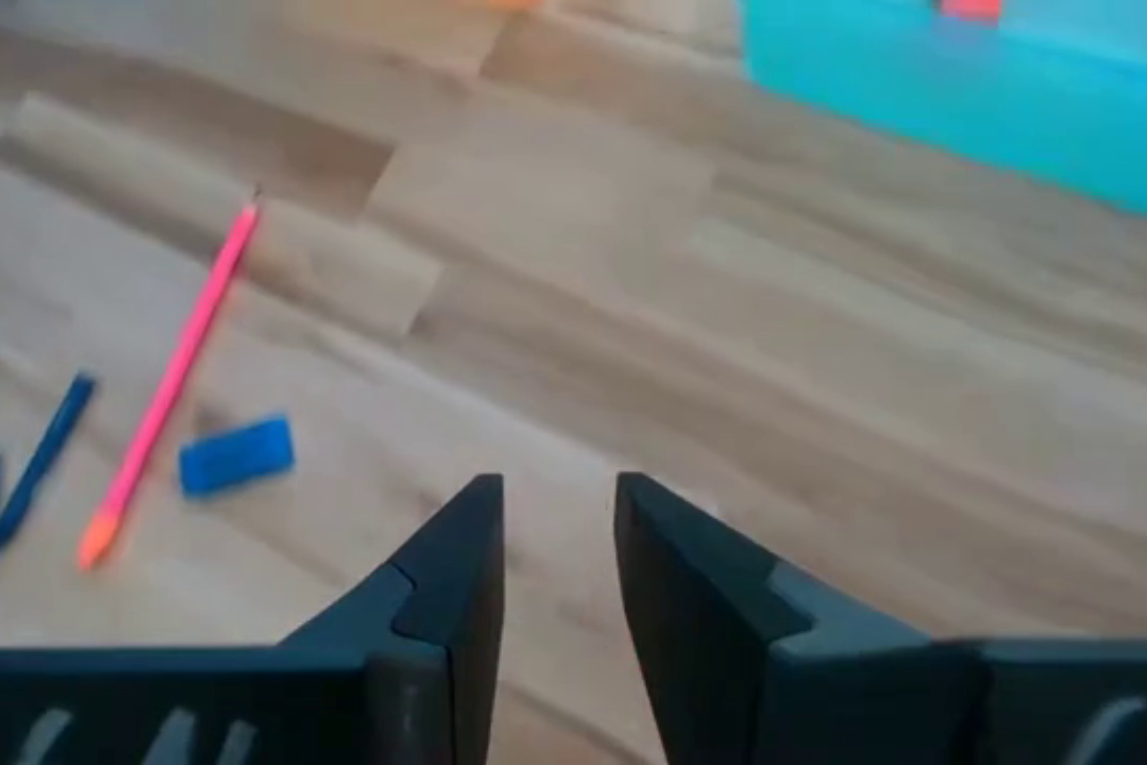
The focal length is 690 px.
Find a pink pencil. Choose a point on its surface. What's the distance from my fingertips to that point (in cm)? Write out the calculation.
Where the fingertips would meet: at (570, 501), depth ~ 10.9 cm
Pink pencil: at (103, 528), depth ~ 30.0 cm
Forward = object depth - fingertip depth = 30.0 - 10.9 = 19.1 cm
Right of the fingertips ~ -18.6 cm
Down from the fingertips ~ 4.5 cm
Straight-line distance = sqrt(forward**2 + right**2 + down**2) = sqrt(19.1**2 + (-18.6)**2 + 4.5**2) = 27.0 cm
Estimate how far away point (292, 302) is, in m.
0.310
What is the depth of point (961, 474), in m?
0.235
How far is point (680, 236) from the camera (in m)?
0.278
